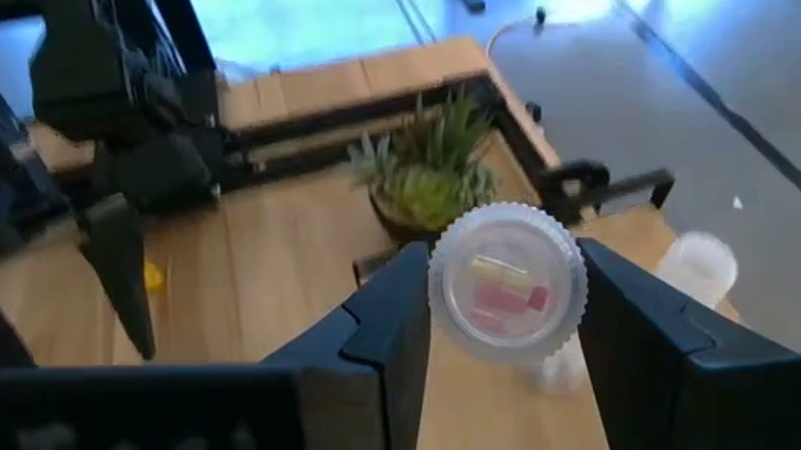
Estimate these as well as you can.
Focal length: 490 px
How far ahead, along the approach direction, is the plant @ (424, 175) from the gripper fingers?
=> About 0.303 m
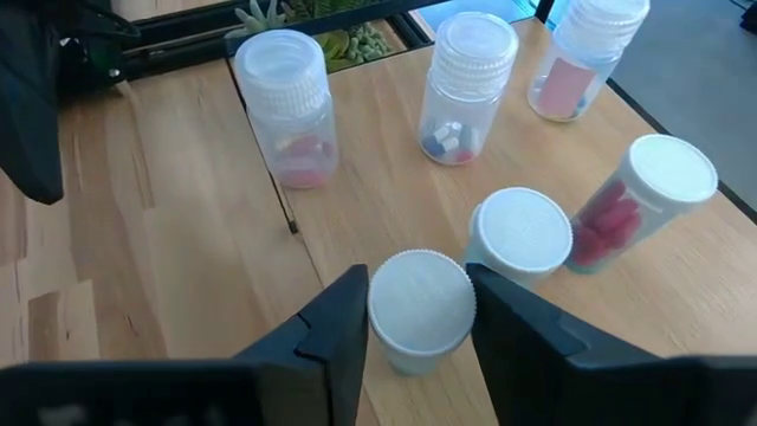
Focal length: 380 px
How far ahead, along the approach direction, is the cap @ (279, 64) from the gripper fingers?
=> About 0.045 m
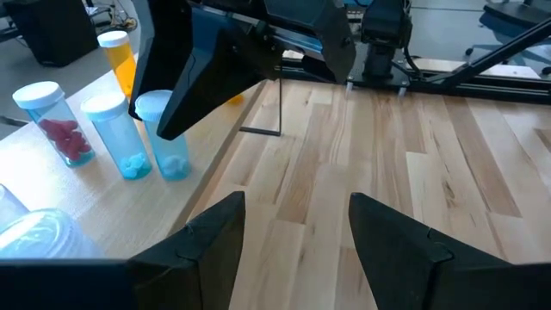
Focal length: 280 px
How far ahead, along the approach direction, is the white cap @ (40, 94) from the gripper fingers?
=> About 0.089 m
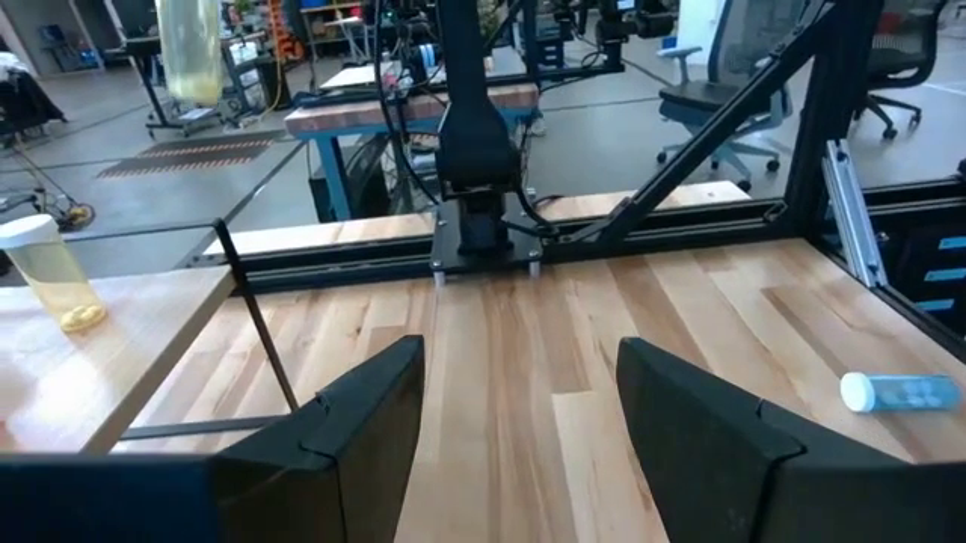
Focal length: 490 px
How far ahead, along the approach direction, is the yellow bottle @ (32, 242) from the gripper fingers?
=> About 0.144 m
